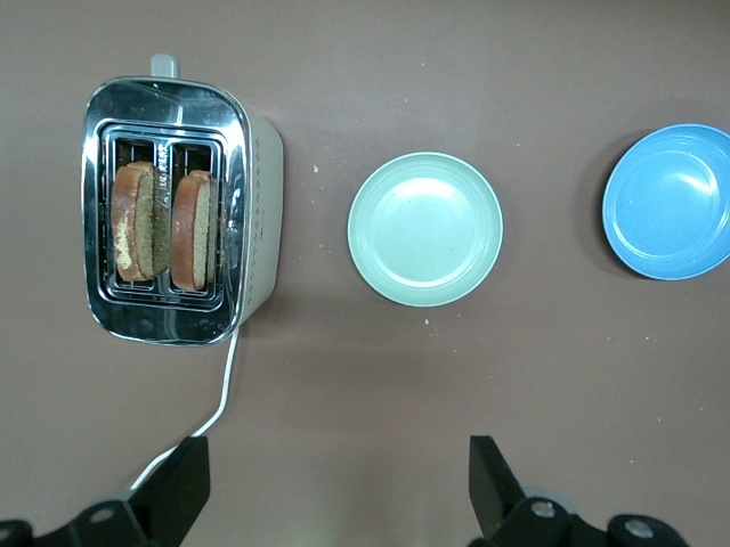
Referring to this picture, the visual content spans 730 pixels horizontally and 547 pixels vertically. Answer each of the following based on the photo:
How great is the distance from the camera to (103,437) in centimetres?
64.4

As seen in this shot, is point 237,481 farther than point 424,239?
Yes

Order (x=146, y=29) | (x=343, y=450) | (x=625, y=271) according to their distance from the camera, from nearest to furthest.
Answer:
(x=146, y=29) → (x=625, y=271) → (x=343, y=450)

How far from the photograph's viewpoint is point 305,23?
54.3 centimetres

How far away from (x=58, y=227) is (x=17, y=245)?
6.3 centimetres

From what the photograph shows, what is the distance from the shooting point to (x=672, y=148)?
0.559m

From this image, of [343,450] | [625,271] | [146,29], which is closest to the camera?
[146,29]

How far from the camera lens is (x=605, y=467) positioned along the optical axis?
2.139 feet

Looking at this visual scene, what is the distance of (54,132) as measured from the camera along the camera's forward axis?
0.566 meters

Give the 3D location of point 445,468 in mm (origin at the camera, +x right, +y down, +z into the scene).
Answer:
(114, 283, 652)

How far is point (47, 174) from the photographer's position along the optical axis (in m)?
0.575

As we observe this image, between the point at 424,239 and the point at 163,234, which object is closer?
the point at 163,234

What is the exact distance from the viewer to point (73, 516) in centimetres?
66.9

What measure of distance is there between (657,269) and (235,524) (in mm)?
711

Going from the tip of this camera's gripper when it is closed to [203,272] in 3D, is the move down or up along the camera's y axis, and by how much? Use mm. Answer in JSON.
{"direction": "up", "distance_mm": 67}

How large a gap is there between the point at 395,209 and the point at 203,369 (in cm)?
35.0

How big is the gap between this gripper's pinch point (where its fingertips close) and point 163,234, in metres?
0.322

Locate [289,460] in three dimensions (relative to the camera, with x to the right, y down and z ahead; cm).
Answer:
(-11.7, 27.0, 65.0)

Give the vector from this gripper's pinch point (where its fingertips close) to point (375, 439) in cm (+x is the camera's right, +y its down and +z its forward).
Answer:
(2.1, 17.3, 47.9)

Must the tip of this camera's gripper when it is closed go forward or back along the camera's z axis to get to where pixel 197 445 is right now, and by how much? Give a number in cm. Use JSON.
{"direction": "back", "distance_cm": 1.9}

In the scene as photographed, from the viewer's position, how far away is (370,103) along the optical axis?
0.560 metres

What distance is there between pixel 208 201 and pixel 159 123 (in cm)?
8.2

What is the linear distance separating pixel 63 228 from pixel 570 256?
68.5 centimetres

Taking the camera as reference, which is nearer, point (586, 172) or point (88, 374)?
point (586, 172)

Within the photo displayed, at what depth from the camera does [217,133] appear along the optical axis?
1.291ft

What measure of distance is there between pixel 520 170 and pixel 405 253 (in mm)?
185

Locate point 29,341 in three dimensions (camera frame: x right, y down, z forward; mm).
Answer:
(-479, 89, 617)
